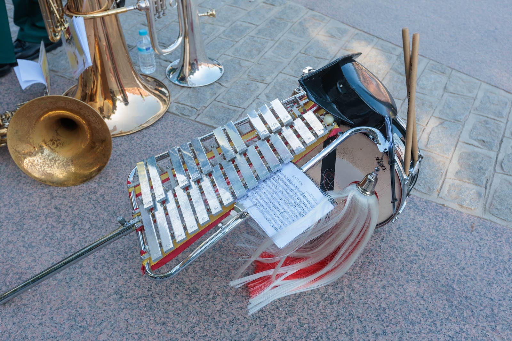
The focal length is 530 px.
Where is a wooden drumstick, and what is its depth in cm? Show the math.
Location: (411, 104)
Edges: (407, 175), (416, 33)
Size in the image = √((416 - 407)² + (175 - 33)²) = 142 px
Physical size ≈ 39.2 cm
Depth = focal length × physical size / size in the image = 530 × 39.2 / 142 = 146.3 cm
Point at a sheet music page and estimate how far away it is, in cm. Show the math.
Location: (284, 203)
Edges: (251, 216), (317, 187)
Size in the image = √((317 - 251)² + (216 - 187)²) = 72 px
Physical size ≈ 19.3 cm
Depth = focal length × physical size / size in the image = 530 × 19.3 / 72 = 142.1 cm
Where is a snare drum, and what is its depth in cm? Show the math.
Location: (363, 164)
Edges: (313, 151), (408, 185)
Size in the image = √((408 - 313)² + (185 - 151)²) = 101 px
Physical size ≈ 30.7 cm
Depth = focal length × physical size / size in the image = 530 × 30.7 / 101 = 161.1 cm
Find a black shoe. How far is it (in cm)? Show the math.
Location: (32, 49)
Edges: (14, 51), (61, 45)
Size in the image = √((61 - 14)² + (51 - 45)²) = 47 px
Physical size ≈ 22.4 cm
Depth = focal length × physical size / size in the image = 530 × 22.4 / 47 = 252.6 cm
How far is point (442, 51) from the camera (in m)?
2.712
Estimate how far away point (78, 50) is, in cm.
193.2
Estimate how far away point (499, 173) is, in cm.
206.8
